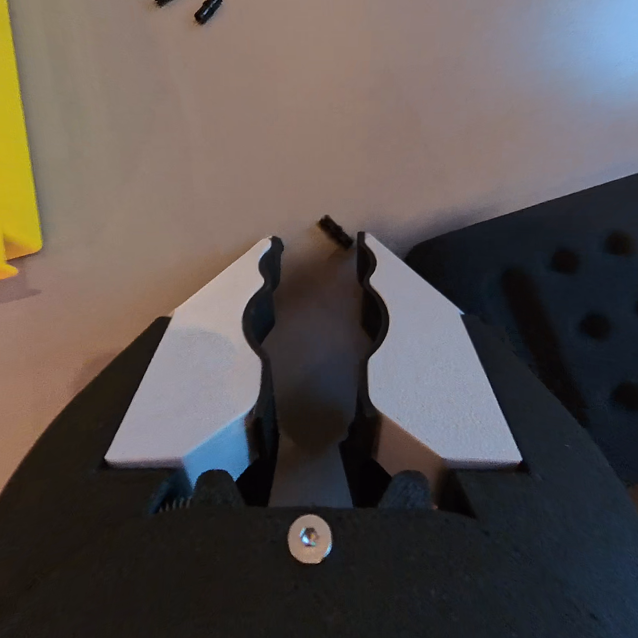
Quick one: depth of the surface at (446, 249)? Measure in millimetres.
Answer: roughly 136mm
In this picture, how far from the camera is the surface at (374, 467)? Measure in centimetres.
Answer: roughly 14.4cm
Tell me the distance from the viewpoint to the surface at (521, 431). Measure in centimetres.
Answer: roughly 7.0cm
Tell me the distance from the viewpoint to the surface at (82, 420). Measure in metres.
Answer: roughly 0.073m
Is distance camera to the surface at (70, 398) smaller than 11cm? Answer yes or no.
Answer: no
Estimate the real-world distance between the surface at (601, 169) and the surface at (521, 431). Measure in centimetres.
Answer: roughly 15.0cm
